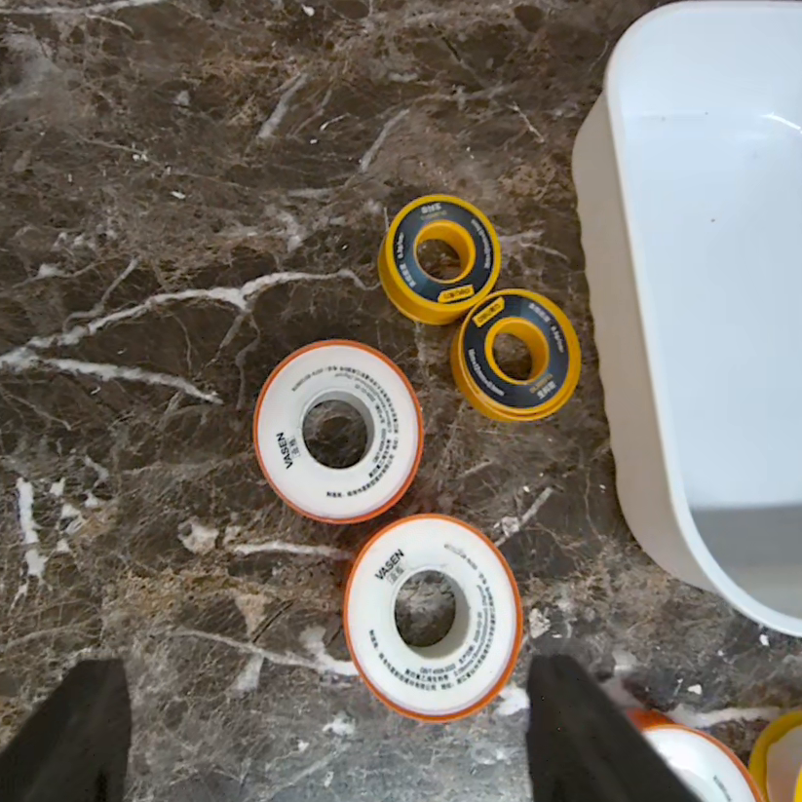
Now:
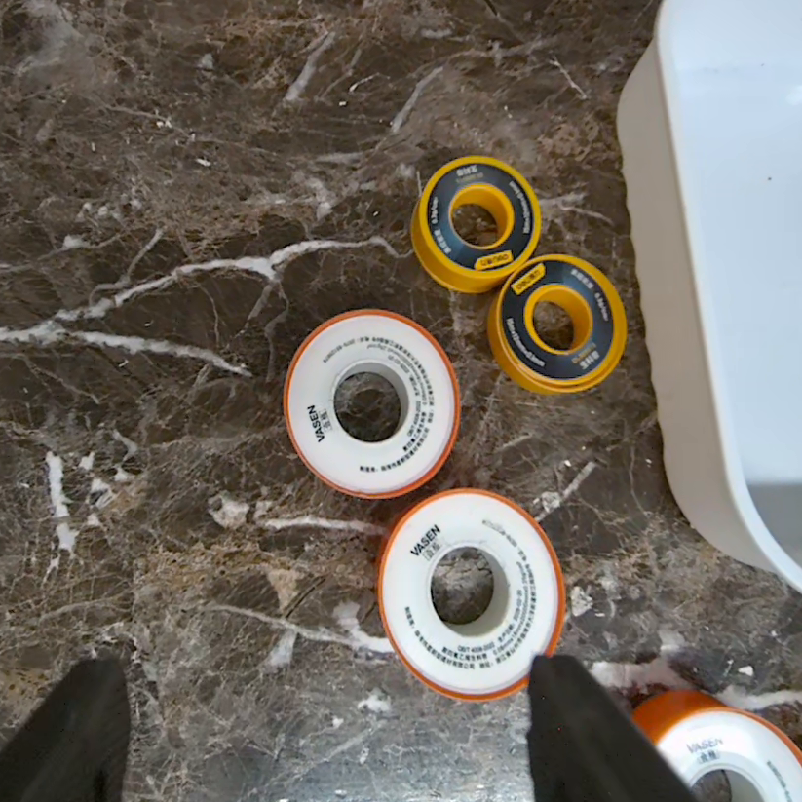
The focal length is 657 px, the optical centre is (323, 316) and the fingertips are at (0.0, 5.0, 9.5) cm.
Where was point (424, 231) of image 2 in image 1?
[390, 265]
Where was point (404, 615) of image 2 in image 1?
[369, 638]
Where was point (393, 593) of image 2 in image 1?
[358, 616]
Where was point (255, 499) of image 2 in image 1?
[224, 525]
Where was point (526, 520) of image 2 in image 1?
[487, 545]
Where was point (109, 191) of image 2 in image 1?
[85, 221]
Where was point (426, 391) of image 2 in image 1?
[391, 419]
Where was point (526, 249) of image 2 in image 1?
[487, 284]
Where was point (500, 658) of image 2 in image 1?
[461, 679]
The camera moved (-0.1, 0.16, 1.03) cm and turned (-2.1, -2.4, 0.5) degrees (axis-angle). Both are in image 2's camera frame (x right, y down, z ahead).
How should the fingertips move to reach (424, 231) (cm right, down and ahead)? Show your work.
Match in image 1: (390, 265)
Lens distortion: small
Without the rotation = (390, 265) rotated by (2.1, 2.4, -0.5) degrees = (418, 240)
Parallax in y = 240 - 231 = 9 px, too small to triangulate
Estimated depth ~ 28.9 cm
Right of the camera ~ 4.5 cm
Down from the camera ~ -3.5 cm
From the fingertips = (right, down, depth) - fingertips = (4.5, -3.5, 28.9) - (0.0, 5.0, 9.5) = (4.5, -8.5, 19.4) cm
Between the fingers? no
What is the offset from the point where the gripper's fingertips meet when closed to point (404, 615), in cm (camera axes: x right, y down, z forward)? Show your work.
Match in image 1: (369, 638)
Lens distortion: small
Without the rotation = (369, 638) rotated by (2.1, 2.4, -0.5) degrees = (398, 609)
Parallax in x = 398 - 404 = -6 px, too small to triangulate
Estimated depth ~ 24.9 cm
Right of the camera ~ 3.1 cm
Down from the camera ~ 10.6 cm
From the fingertips = (right, down, depth) - fingertips = (3.1, 10.6, 24.9) - (0.0, 5.0, 9.5) = (3.1, 5.6, 15.4) cm
Between the fingers? no
